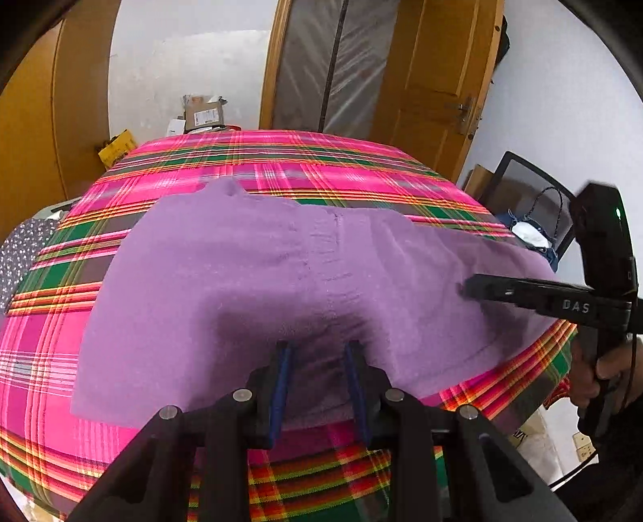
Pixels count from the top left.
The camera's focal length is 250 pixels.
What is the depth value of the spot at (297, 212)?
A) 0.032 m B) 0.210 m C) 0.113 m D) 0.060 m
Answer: B
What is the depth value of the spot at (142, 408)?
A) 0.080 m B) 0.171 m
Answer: A
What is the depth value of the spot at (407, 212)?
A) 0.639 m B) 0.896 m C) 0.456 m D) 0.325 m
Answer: D
